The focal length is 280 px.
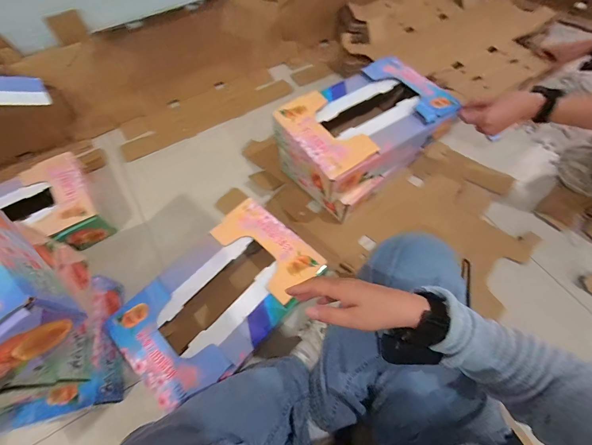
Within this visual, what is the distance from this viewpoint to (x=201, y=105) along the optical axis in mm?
1005

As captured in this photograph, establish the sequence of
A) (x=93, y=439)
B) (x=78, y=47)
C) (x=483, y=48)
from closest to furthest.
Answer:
(x=93, y=439) < (x=78, y=47) < (x=483, y=48)

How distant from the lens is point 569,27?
45.31 inches

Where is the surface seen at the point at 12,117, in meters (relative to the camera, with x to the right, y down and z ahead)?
(-0.810, -0.300, 0.800)

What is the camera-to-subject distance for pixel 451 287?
40.6cm

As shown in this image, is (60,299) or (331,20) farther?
(331,20)

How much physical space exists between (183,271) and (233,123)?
1.740 ft

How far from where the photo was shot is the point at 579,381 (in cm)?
27.7

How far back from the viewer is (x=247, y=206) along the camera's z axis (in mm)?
677

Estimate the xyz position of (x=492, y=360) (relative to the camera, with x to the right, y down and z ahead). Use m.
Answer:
(0.222, 0.156, 0.316)

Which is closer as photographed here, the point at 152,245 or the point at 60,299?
the point at 60,299

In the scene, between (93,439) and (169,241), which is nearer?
(93,439)

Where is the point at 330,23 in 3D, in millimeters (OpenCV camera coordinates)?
(140, -804, 1133)

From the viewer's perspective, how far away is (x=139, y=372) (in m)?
0.515

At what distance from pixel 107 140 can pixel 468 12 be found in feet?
4.486

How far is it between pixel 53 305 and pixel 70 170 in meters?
0.561

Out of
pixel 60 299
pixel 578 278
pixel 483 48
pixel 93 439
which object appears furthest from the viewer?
pixel 483 48

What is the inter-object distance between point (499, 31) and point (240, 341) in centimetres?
129.2

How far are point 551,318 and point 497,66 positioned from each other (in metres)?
0.880

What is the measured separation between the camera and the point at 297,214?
775mm

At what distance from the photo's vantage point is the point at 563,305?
0.650 meters

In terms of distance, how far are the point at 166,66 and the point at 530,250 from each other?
117.1 centimetres

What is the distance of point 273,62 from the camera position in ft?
3.327
